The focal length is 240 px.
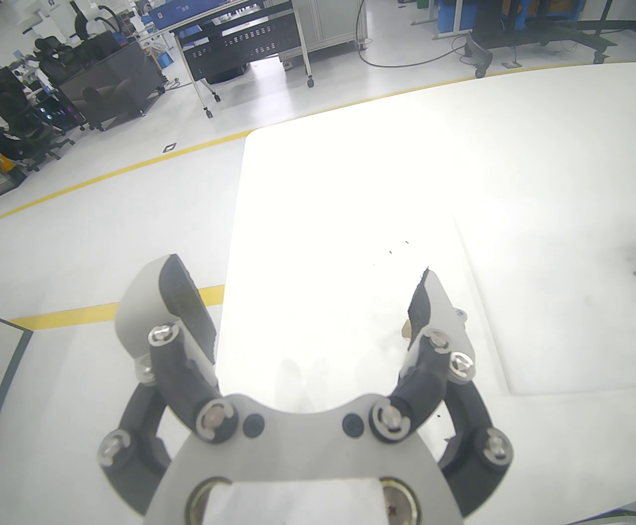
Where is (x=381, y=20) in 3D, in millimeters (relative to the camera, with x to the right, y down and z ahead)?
(943, -3112, 2846)

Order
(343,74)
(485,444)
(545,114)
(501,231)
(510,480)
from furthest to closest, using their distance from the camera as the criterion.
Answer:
1. (343,74)
2. (545,114)
3. (501,231)
4. (510,480)
5. (485,444)

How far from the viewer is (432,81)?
5.793ft

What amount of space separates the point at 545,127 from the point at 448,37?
2919mm

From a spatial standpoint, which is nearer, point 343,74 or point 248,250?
point 248,250

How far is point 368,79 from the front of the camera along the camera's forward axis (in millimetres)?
2027

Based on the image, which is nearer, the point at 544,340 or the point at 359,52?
the point at 544,340

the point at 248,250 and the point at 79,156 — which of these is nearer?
the point at 248,250

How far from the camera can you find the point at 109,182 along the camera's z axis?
2199 millimetres

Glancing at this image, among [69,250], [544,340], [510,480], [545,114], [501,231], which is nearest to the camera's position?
[510,480]

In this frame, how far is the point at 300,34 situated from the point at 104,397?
2972 mm

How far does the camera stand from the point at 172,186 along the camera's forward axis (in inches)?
72.66

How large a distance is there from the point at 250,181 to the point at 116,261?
163.4cm

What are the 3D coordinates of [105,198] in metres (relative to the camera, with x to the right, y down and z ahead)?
(-1.831, -0.565, 2.042)

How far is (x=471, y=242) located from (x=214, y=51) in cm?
270.3

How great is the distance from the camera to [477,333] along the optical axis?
21.2 cm

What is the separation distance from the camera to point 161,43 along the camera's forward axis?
372.1 cm

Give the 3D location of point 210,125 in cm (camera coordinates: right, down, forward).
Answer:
(-96.9, -134.6, 228.8)

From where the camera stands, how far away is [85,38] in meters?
2.329

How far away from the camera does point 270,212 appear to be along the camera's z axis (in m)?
0.355

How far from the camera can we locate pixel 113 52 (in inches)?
99.29

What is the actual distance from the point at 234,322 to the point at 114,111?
4212mm

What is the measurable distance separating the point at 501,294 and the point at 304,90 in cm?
258.2
